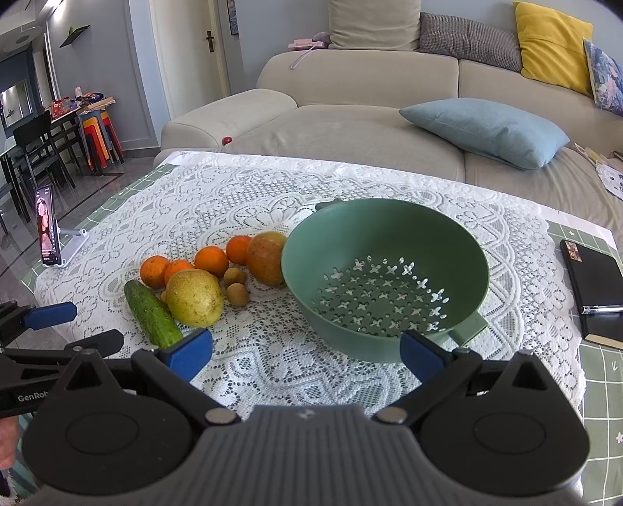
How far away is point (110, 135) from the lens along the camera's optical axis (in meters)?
2.093

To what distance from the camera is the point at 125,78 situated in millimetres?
1774

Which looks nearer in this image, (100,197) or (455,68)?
(455,68)

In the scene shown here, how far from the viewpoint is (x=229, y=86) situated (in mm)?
2653

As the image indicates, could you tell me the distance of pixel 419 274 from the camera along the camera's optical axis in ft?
1.113

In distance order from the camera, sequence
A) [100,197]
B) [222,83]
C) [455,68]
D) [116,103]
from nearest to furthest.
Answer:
1. [455,68]
2. [100,197]
3. [116,103]
4. [222,83]

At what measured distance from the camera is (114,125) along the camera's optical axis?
2170 millimetres

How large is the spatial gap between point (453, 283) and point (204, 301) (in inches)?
10.42

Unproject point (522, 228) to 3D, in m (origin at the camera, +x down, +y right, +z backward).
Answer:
(-0.059, 0.374, -0.404)

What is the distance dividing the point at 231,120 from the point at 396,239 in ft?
2.898

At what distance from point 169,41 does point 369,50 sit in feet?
6.537

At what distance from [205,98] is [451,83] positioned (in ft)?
8.070

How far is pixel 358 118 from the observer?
0.870 metres

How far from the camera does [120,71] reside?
173.0 cm

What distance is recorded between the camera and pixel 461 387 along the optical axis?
0.212 feet

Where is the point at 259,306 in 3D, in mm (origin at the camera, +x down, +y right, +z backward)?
(51, -55, -334)

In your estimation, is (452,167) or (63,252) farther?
(452,167)

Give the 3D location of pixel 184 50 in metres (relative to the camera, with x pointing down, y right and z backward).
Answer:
(-2.007, -1.164, -2.038)

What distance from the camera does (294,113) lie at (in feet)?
3.358

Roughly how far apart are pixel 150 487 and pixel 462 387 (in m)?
0.075

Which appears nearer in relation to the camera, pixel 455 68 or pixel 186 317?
pixel 186 317

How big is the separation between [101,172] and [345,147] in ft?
8.534

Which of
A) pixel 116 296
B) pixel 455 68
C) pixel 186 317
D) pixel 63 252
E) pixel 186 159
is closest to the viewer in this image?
pixel 186 317
